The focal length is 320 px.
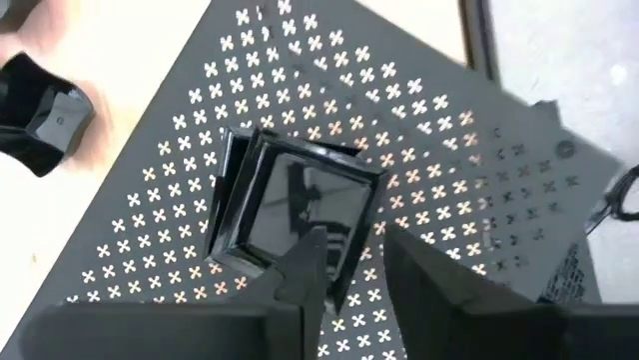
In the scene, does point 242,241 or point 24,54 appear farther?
point 24,54

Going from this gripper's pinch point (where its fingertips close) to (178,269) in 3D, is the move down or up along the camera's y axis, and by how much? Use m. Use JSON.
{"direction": "down", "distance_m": 0.027}

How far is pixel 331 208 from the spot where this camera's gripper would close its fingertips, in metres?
0.043

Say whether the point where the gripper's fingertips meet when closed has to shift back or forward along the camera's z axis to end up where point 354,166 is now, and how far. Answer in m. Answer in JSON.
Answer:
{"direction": "forward", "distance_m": 0.039}

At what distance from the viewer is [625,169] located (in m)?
1.144

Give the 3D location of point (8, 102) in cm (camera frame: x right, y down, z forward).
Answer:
(-29.2, -7.5, 30.0)

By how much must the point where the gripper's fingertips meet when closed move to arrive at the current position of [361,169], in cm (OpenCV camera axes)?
(0.8, -2.4, 3.9)

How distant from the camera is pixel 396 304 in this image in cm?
9.1

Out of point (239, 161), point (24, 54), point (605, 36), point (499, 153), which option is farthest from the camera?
point (605, 36)

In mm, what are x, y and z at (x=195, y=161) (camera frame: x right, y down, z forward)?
(-66, -11, 169)

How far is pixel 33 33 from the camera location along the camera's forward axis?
0.323 meters

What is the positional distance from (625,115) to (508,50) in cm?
47.4

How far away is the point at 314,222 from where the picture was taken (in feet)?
0.502

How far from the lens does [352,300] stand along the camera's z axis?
0.170 metres

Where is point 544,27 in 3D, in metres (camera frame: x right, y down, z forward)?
(0.793, -0.549, 1.136)

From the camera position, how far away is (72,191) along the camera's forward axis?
0.328 metres

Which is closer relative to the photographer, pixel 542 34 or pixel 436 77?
pixel 436 77

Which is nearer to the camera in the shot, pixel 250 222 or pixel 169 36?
pixel 250 222

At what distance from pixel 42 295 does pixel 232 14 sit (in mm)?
179

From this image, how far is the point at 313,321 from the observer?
0.238 ft

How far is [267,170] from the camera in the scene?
15.0cm

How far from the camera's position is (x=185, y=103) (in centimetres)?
16.8

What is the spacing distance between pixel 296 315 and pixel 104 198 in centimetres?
16.1

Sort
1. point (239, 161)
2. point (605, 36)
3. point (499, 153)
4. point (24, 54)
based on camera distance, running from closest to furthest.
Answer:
point (239, 161)
point (499, 153)
point (24, 54)
point (605, 36)

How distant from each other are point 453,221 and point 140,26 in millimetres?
343

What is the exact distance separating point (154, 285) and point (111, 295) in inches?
0.94

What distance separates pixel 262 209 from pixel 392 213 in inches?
2.67
